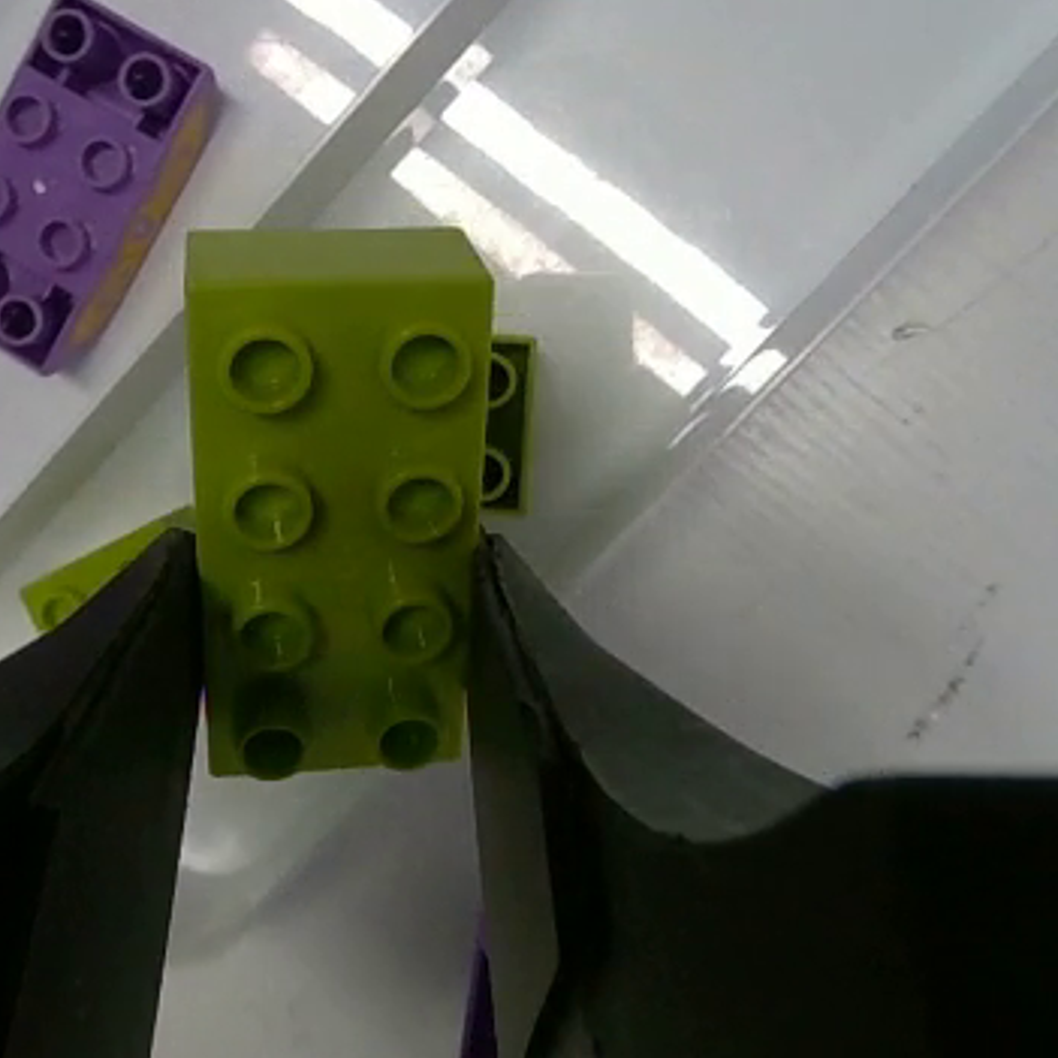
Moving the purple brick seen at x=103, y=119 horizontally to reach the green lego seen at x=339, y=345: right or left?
right
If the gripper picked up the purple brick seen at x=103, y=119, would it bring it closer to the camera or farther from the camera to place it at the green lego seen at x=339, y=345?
closer
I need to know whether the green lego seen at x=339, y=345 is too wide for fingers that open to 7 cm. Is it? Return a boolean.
false
